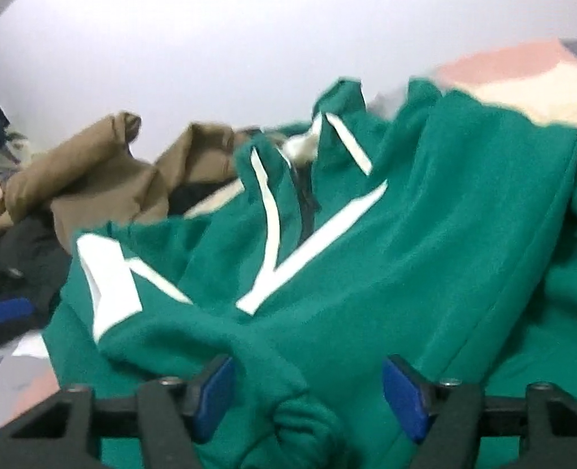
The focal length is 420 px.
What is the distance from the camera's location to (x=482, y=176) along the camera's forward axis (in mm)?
255

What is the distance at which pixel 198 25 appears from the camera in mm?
1657

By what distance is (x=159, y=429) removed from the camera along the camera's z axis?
72mm

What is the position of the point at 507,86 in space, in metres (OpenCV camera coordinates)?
(0.326, -0.229, 0.548)

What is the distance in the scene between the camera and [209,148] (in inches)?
30.99

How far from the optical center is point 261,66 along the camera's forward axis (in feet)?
5.64

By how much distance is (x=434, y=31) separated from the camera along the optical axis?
1.53 m

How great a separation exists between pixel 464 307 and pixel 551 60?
629 millimetres

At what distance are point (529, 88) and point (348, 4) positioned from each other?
126.3cm

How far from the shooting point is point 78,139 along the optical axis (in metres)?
0.66

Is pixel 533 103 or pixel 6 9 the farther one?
pixel 6 9

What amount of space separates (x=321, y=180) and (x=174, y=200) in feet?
1.10

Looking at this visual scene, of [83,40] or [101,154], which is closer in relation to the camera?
[101,154]

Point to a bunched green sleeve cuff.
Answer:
(301, 422)

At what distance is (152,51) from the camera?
173.5cm

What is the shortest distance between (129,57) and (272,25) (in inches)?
27.22

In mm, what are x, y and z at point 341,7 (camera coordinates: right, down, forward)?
(205, -938, 1547)
